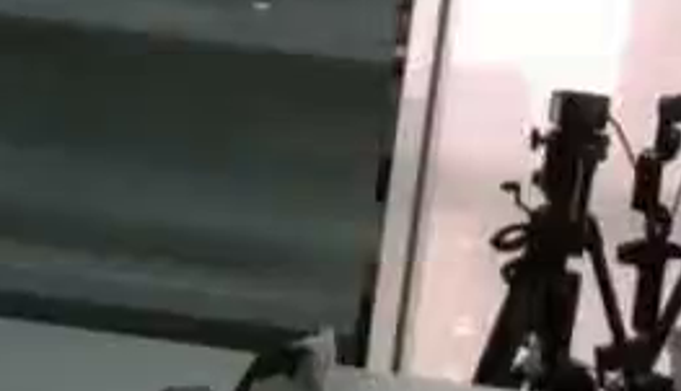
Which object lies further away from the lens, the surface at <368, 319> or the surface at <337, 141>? surface at <337, 141>
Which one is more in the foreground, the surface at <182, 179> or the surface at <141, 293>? surface at <141, 293>
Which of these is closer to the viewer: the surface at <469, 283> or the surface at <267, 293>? surface at <267, 293>
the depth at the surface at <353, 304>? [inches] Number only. 46.4
